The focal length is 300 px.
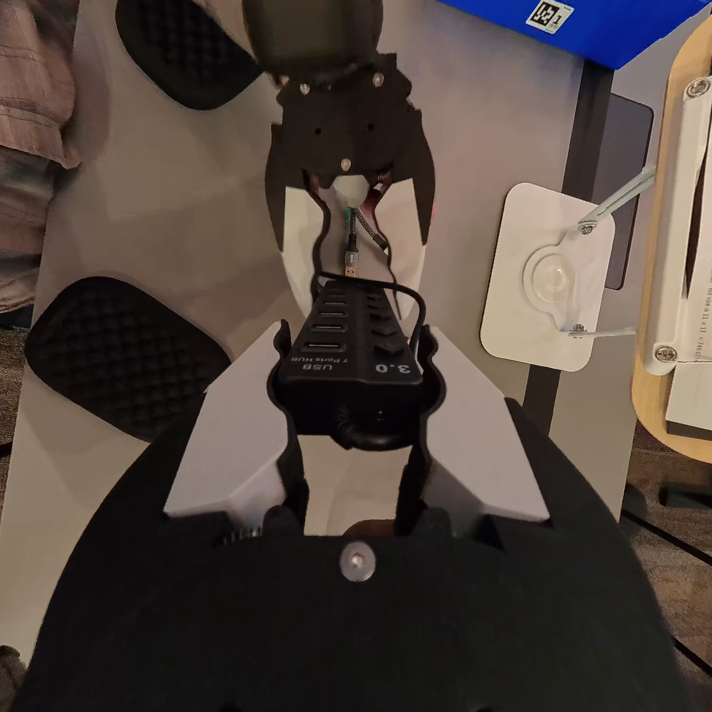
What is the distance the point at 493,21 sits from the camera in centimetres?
36.6

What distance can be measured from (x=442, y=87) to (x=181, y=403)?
1.567ft

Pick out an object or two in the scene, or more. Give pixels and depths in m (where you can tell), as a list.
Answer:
- braided grey-and-black USB cable [352, 236]
- hub [346, 346]: 0.104 m

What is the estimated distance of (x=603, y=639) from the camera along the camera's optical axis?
0.043 m

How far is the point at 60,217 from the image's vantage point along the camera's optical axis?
0.305m

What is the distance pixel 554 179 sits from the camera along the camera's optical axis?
0.394m

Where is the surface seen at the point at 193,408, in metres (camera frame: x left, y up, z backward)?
(0.047, -0.015, -0.086)

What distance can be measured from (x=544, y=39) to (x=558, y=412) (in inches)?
18.94

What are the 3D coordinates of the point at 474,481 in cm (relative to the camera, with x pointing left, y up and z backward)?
(-2.6, -2.8, -6.7)

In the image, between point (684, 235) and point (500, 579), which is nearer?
point (500, 579)

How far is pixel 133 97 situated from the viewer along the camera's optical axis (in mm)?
312

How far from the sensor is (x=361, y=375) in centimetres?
8.9

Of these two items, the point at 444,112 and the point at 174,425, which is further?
the point at 444,112

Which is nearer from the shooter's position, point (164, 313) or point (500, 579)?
point (500, 579)

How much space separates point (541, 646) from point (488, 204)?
437 millimetres

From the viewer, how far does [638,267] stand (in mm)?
422

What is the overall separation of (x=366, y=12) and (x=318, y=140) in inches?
3.48

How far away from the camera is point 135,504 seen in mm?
61
